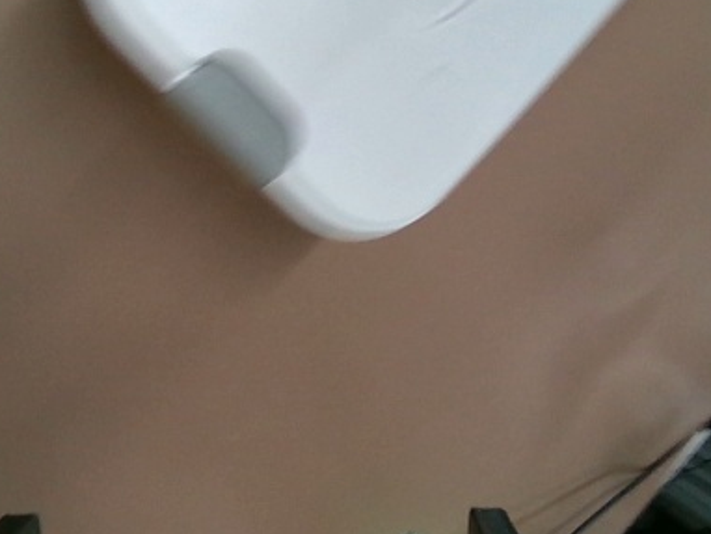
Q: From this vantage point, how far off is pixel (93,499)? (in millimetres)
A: approx. 528 millimetres
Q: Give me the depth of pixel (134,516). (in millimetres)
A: approx. 547 millimetres
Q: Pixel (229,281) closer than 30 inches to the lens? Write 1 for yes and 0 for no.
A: 1
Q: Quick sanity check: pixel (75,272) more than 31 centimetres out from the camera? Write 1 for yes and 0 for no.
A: 1
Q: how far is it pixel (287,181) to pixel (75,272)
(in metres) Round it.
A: approx. 0.20 metres
